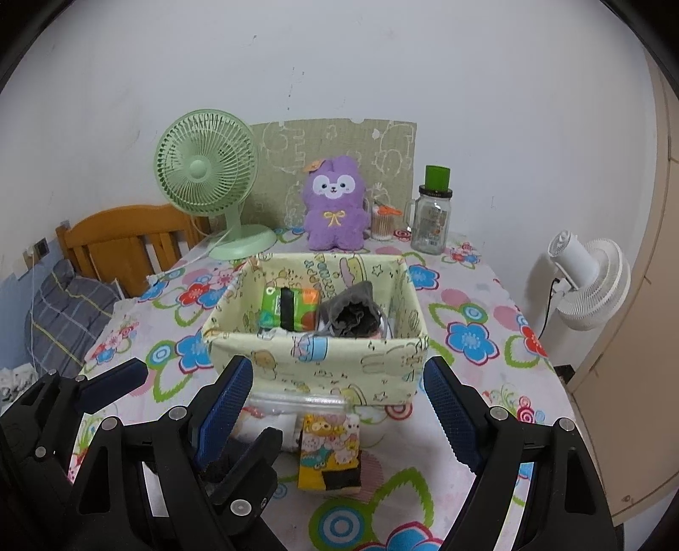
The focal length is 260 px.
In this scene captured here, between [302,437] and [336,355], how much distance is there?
83 mm

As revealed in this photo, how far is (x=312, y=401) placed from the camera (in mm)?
221

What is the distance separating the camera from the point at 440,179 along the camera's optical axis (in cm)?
45.4

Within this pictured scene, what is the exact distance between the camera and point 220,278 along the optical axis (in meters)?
0.47

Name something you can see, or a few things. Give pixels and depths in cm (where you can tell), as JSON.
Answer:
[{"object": "purple plush toy", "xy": [335, 204], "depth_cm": 51.6}, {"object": "glass jar", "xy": [431, 223]}, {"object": "green packet", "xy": [289, 312], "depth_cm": 31.5}, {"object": "grey cloth pouch", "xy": [350, 316], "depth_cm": 29.3}, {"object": "green fan", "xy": [208, 170], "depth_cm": 38.4}, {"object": "cartoon-print packet", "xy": [331, 456], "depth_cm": 18.5}]

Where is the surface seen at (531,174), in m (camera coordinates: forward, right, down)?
(0.514, 0.529, -0.317)

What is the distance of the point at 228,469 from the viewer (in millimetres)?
167

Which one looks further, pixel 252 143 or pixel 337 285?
pixel 252 143

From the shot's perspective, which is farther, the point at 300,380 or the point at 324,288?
the point at 324,288

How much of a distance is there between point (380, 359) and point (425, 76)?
61.8 cm

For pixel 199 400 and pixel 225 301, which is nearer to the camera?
pixel 199 400

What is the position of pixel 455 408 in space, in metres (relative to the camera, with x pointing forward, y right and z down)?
(0.080, 0.042, 0.042)

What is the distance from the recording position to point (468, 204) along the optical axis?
0.59 m

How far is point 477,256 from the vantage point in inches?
20.76

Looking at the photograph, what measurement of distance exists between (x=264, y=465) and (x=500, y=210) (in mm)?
748

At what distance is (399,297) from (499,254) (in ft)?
1.84

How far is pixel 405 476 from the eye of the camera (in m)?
0.18

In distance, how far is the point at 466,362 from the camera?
0.953ft
